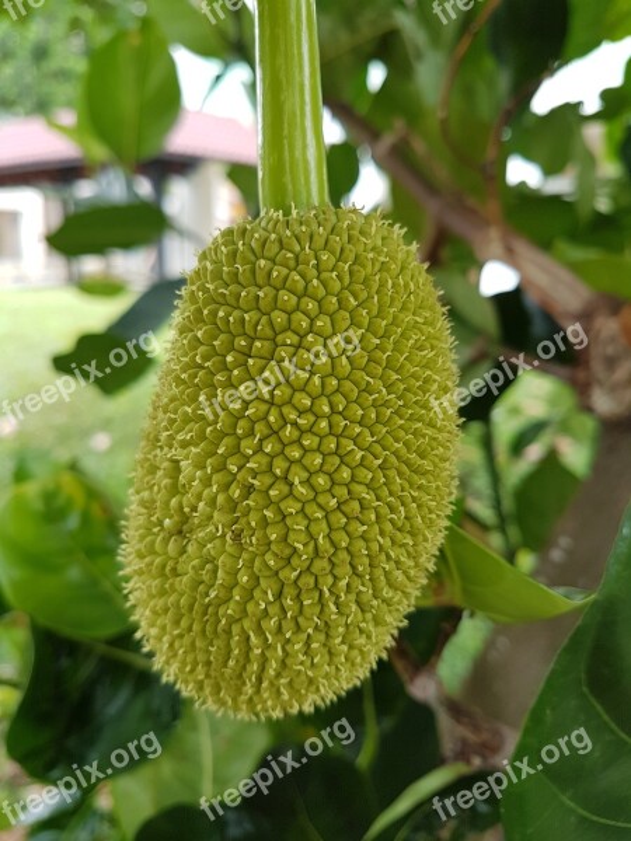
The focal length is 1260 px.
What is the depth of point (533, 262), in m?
0.78
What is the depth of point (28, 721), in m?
0.73
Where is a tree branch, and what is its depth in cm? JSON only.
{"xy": [478, 227], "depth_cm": 81.7}
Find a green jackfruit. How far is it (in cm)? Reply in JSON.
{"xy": [292, 464], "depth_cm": 53.1}
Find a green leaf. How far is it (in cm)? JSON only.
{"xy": [495, 585], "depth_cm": 56.9}
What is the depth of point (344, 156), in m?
0.82
